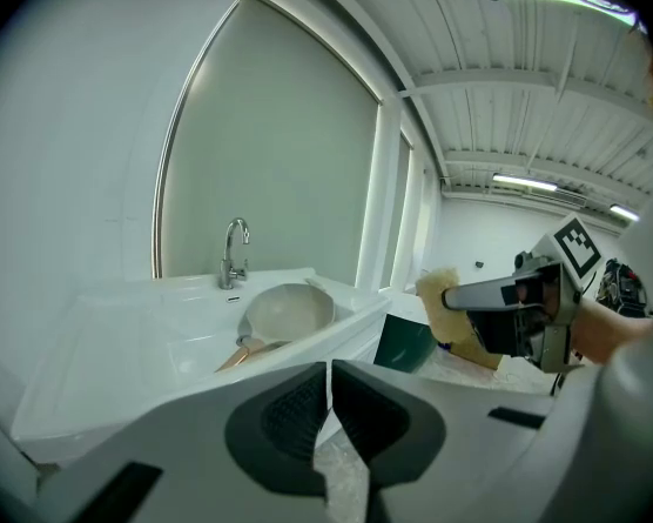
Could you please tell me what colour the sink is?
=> White
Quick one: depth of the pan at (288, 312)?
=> 67.4 cm
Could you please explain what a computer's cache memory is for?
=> It keeps frequently used data close at hand so that the processor can reach it more quickly.
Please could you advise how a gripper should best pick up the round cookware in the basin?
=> Grasp it firmly by the handle
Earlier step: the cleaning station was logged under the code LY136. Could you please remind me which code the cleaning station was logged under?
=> LY136
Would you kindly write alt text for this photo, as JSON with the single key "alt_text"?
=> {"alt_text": "Wide-angle view past dark gripper jaws towards a basin with a chrome tap and a round pan, with a second hand-held device on the right."}
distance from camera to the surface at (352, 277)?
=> 168.6 cm
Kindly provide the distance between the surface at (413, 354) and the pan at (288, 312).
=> 84.0 cm
